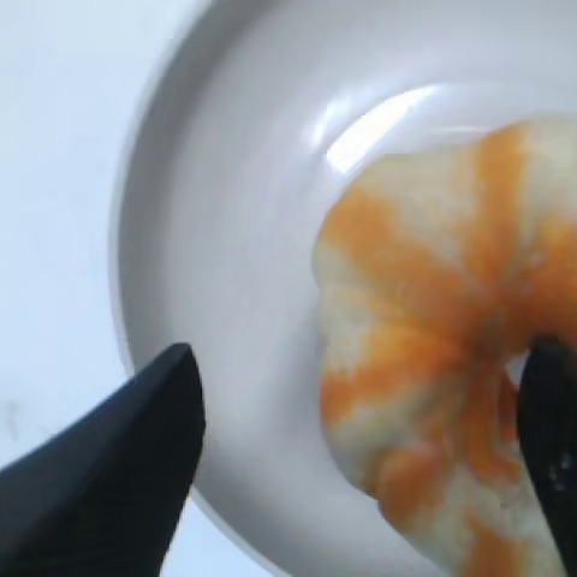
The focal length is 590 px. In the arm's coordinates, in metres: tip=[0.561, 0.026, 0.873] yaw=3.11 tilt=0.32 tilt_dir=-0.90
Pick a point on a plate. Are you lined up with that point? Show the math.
Plate: pixel (281, 95)
Spot straight below the gripper: (410, 294)
Gap right in the image ~ -0.044 m
Gap up in the image ~ 0.068 m
Image right, in the arm's axes = (cos(yaw), sin(yaw)) = (cos(3.11), sin(3.11)) = (-1.000, 0.032)
Image up, in the arm's axes = (-sin(yaw), cos(yaw)) = (-0.032, -1.000)
Move = gap right * image right + gap up * image up = -0.044 * (-1.000, 0.032) + 0.068 * (-0.032, -1.000) = (0.042, -0.069) m
Goal = tip + move = (0.561, 0.026) + (0.042, -0.069) = (0.603, -0.043) m
Distance to move = sqrt(0.042**2 + (-0.069)**2) = 0.081 m
Lined up (within 0.02 m)? 0.081 >= 0.02, so no
